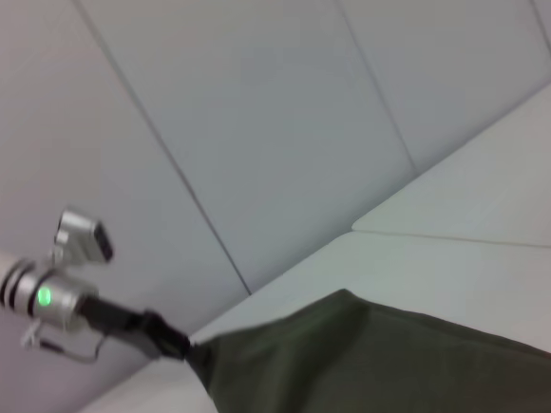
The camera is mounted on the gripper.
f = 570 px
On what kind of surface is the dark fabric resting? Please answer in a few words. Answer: A white tabletop
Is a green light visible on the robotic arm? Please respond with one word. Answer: Yes
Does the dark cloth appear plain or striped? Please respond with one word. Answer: Plain
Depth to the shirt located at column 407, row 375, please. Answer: Roughly 50.8 centimetres from the viewpoint.
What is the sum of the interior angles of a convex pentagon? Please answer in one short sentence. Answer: The interior angles of a convex pentagon sum to 540 degrees.
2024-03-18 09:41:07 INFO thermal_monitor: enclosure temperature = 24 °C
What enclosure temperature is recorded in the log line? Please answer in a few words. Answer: 24 °C
